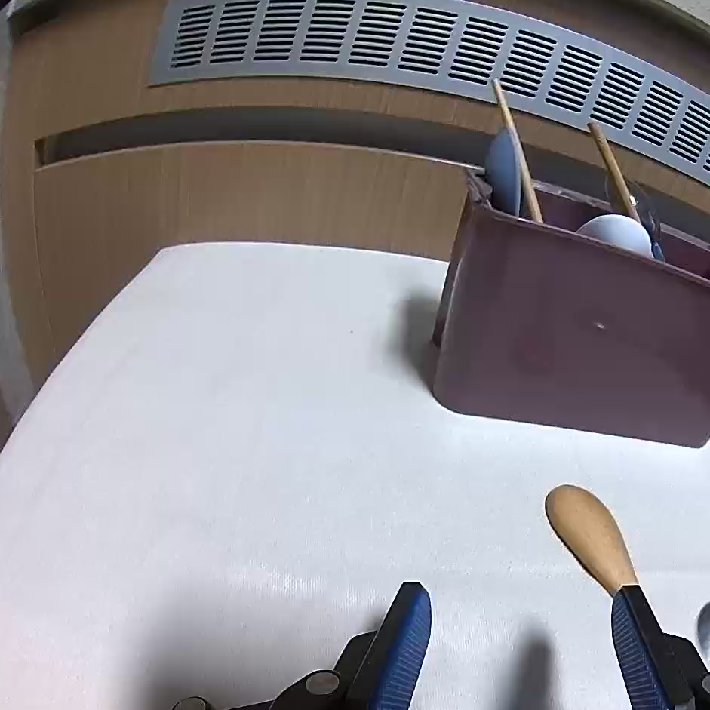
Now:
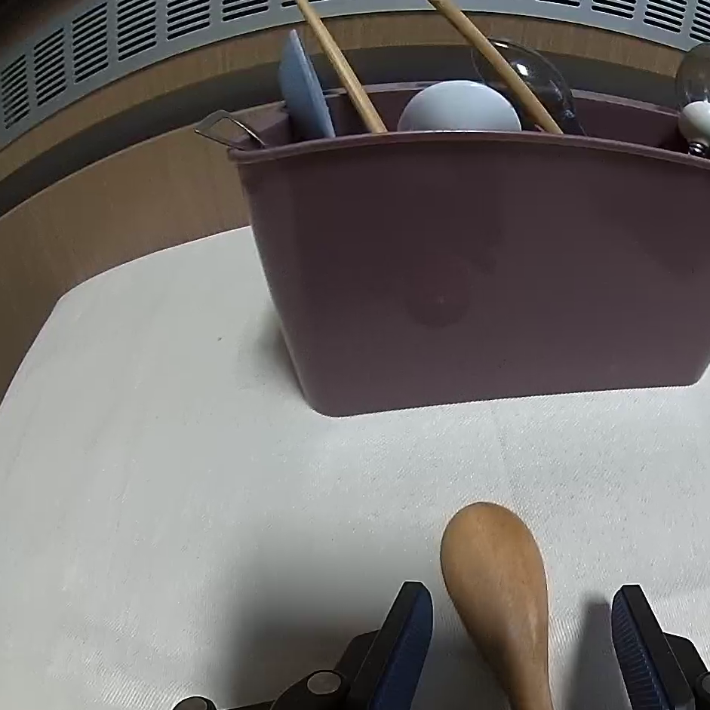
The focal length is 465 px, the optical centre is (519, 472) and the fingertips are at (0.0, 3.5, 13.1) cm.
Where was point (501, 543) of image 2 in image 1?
[588, 512]
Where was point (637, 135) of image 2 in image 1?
[692, 266]
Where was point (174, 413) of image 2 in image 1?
[314, 377]
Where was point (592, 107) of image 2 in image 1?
[668, 238]
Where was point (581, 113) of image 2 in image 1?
[661, 243]
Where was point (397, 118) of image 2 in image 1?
[555, 216]
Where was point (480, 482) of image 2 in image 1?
[563, 477]
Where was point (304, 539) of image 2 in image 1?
[440, 491]
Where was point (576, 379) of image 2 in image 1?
[625, 427]
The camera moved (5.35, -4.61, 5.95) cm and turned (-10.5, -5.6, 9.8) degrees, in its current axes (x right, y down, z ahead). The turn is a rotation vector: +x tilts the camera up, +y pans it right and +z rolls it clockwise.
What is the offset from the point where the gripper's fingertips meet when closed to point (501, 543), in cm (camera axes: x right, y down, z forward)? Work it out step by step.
Same point in image 1: (588, 512)
Lens distortion: small
Corrected for the turn = (588, 512) rotated by (10.5, 5.6, -9.8) degrees = (634, 410)
Disparity in x = 634 - 501 = 133 px
Pixels from centre = 634 - 519 = 115 px
Depth = (focal length * move right - pixels from centre * move ahead) / disparity = (465 * 5.35 - 115 * 5.95) / 133 = (2487.75 - 684.25) / 133 = 1803.5 / 133 = 13.6 cm
Right of the camera = (x - centre x) * depth / focal length = (501 - 519) * 13.6 / 465 = -0.5 cm
Down from the camera = (y - centre y) * depth / focal length = (543 - 472) * 13.6 / 465 = 2.1 cm
From the fingertips = (right, down, depth) - fingertips = (-0.5, 2.1, 13.6) - (0.0, 3.5, 13.1) = (-0.5, -1.4, 0.5) cm
Between the fingers? maybe
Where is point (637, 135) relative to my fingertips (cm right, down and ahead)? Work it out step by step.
Same point in image 1: (692, 266)
Lens distortion: significant, but it mostly cancels in the depth
Corrected for the turn = (692, 266) rotated by (10.5, 5.6, -9.8) degrees = (717, 105)
Disparity in x = 717 - 637 = 80 px
Pixels from centre = 717 - 519 = 198 px
Depth = (focal length * move right - pixels from centre * move ahead) / disparity = (465 * 5.35 - 198 * 5.95) / 80 = (2487.75 - 1178.1) / 80 = 1309.65 / 80 = 16.4 cm
Right of the camera ~ 5.3 cm
Down from the camera ~ -15.2 cm
From the fingertips = (right, down, depth) - fingertips = (5.3, -15.2, 16.4) - (0.0, 3.5, 13.1) = (5.3, -18.7, 3.3) cm
Between the fingers? no
